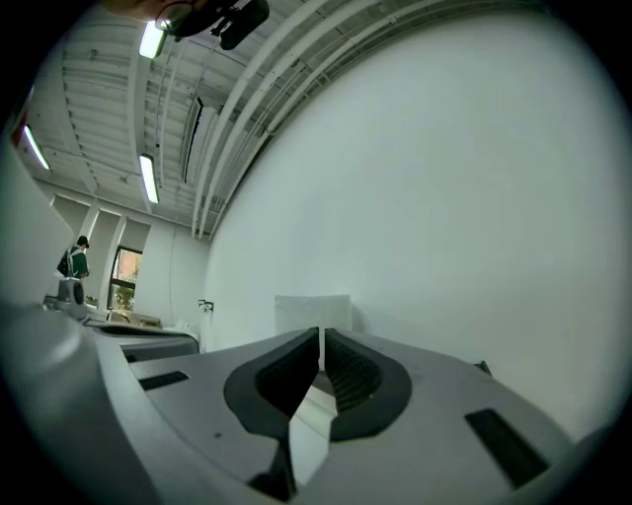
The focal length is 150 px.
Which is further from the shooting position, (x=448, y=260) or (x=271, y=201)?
(x=271, y=201)

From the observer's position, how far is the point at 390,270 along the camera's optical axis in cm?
21.9

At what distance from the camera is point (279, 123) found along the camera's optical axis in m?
1.224

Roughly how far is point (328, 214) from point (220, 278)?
1.374 m

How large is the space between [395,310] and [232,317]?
0.889 meters

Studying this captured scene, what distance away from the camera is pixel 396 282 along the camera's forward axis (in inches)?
8.18

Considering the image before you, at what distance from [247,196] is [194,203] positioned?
2480 millimetres

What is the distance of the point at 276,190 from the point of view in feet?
2.280

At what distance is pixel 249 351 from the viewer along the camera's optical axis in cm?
6.8

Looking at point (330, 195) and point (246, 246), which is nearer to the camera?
point (330, 195)

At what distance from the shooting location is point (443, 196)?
178 mm

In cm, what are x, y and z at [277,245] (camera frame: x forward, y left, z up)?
(51.5, 14.0, 2.7)

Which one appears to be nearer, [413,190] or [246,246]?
[413,190]

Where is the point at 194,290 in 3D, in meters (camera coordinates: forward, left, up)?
(2.900, 2.950, -0.902)

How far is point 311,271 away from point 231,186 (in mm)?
2235

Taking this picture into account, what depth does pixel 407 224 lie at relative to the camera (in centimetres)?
21.5

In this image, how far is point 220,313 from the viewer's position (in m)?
1.045

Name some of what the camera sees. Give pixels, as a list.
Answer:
- roll [312,312]
